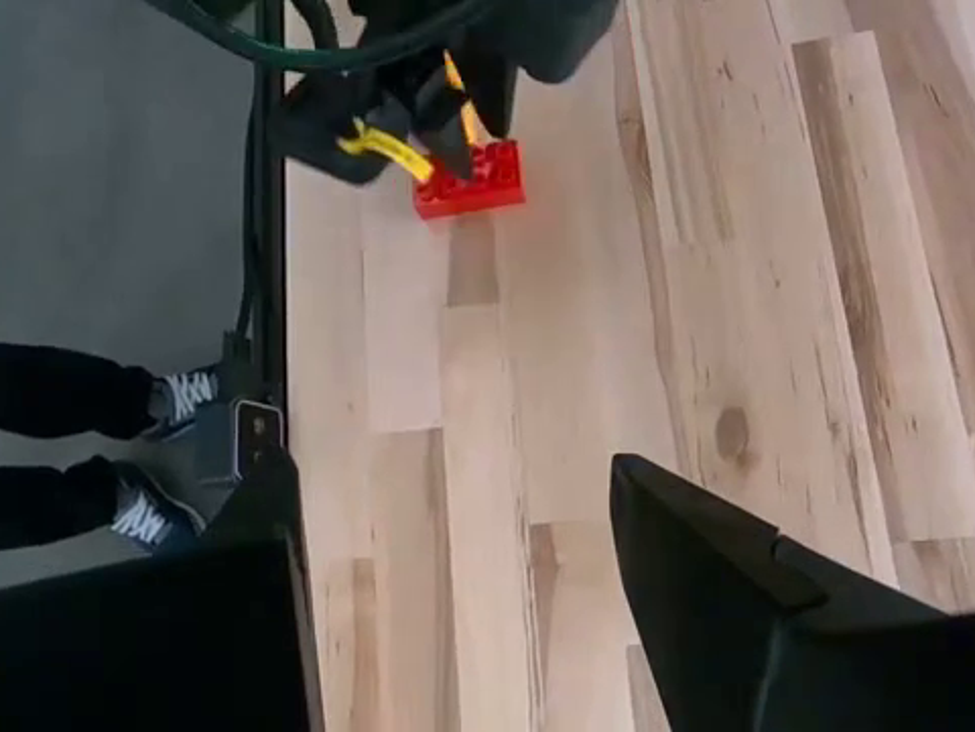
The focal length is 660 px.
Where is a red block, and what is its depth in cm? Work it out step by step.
Location: (449, 196)
Opposite edges: (414, 190), (520, 170)
Size in pixels = √((520 - 414)² + (190 - 170)²) = 108 px
Real size ≈ 6.3 cm
Distance = focal length × real size / size in pixels = 660 × 6.3 / 108 = 38.5 cm
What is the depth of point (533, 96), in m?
0.407
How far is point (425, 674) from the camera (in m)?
0.350
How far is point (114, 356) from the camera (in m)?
1.424
